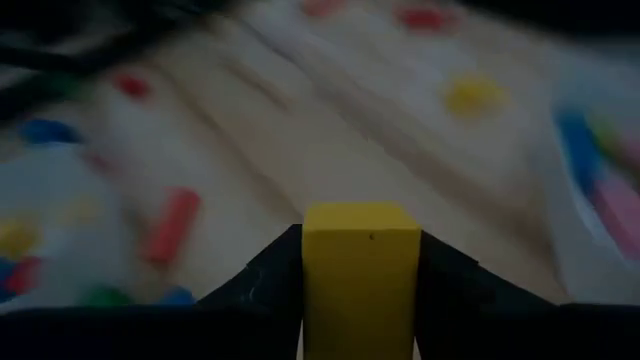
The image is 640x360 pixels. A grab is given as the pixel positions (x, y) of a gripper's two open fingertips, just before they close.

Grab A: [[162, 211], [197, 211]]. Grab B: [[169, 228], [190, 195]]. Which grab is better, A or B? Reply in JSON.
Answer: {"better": "A", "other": "too_narrow"}

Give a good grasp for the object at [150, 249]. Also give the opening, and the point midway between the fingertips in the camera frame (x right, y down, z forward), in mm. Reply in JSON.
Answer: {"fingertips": [[160, 205], [205, 207]], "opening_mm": 53, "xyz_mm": [-146, 26, 338]}

